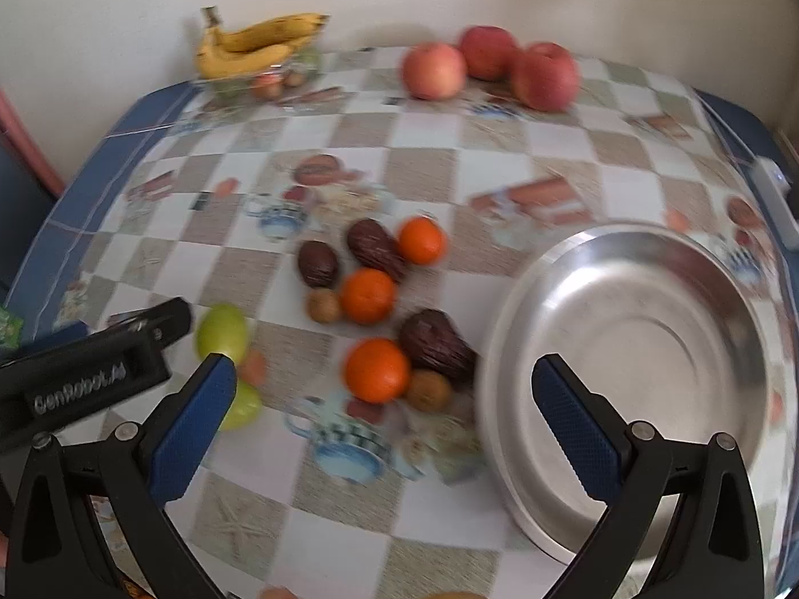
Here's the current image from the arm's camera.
(1) Give me the longest visible dimension of the wrinkly dark fruit at pixel (372, 246). Answer in a sentence.
Solution: The overall length of the wrinkly dark fruit at pixel (372, 246) works out to 5.0cm.
(2) In this picture, how far from the camera is the small brown fruit at pixel (429, 392)? Answer in a sentence.
Solution: The small brown fruit at pixel (429, 392) lies at roughly 17.8cm from the camera.
(3) The wrinkly dark fruit at pixel (372, 246) less wide than 5cm?
Solution: yes
(4) Compared to 2.2cm, is the orange at pixel (375, 375) wider?
Solution: yes
(5) Let me know the depth of the steel plate at pixel (647, 318). Answer in a sentence.
Solution: The distance from the camera to the steel plate at pixel (647, 318) comes out to 19.0cm.
